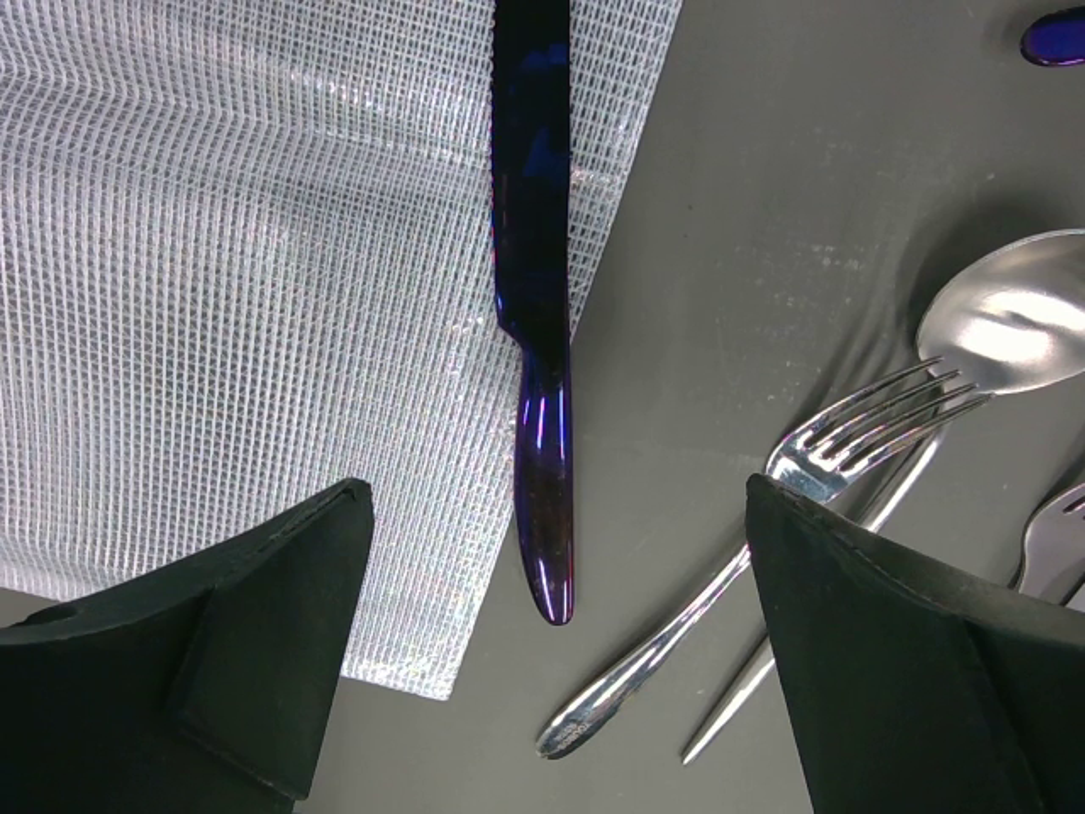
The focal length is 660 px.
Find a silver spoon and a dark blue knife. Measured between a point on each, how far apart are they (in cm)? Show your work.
Silver spoon: at (1004, 323), depth ≈ 15.9 cm
Dark blue knife: at (529, 139), depth ≈ 15.7 cm
Gap across the image ≈ 12.3 cm
Depth gap = 15.9 − 15.7 = 0.2 cm
Straight-line distance = √(gap across the image² + depth gap²) = √(12.3² + 0.2²) = 12.3 cm
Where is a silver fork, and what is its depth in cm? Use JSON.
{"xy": [819, 458], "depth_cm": 19.3}
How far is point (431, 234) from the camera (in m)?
0.169
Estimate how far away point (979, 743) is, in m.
0.066
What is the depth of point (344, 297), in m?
0.176
